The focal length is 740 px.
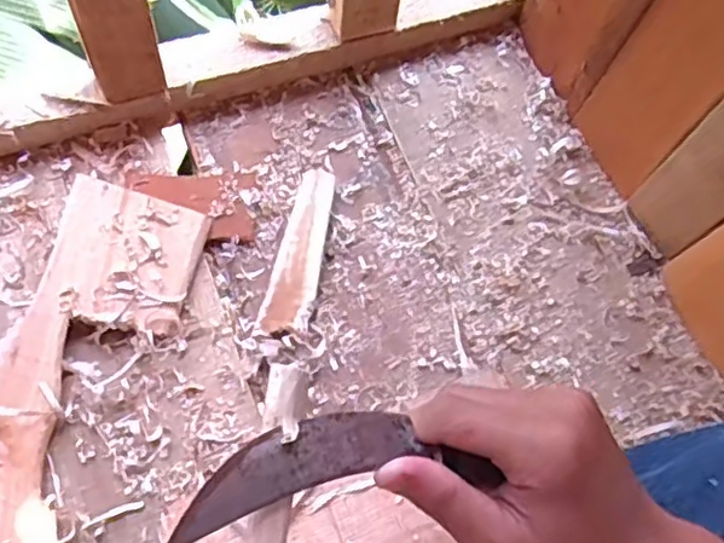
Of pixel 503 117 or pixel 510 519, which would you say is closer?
pixel 510 519

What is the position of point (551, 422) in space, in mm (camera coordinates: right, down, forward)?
(70, 56, 280)

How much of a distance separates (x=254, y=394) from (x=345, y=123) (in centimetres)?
24.7

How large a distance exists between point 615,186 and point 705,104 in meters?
0.12

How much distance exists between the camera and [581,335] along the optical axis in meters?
0.58

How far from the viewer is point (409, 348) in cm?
56.6

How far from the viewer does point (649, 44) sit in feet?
1.73

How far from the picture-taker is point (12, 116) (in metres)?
0.56

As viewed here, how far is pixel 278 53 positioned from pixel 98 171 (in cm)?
17.8

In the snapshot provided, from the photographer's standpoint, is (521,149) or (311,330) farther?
(521,149)

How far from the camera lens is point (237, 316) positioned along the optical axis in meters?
0.56

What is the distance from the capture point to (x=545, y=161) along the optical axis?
63.2cm

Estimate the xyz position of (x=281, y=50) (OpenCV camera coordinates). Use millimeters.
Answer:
(-68, -185, 610)

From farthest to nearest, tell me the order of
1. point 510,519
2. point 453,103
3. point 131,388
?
point 453,103, point 131,388, point 510,519

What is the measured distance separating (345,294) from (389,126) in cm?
15.8

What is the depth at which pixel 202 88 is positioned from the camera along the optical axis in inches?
23.50

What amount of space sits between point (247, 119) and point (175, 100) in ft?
0.21

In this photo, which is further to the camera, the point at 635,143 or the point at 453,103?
the point at 453,103

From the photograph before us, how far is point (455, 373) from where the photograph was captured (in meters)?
0.56

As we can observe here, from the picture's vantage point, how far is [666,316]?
593mm

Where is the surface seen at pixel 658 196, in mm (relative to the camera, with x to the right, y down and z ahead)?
(217, -55, 563)

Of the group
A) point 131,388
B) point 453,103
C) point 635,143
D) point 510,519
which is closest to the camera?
point 510,519

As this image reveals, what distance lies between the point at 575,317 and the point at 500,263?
7.0cm
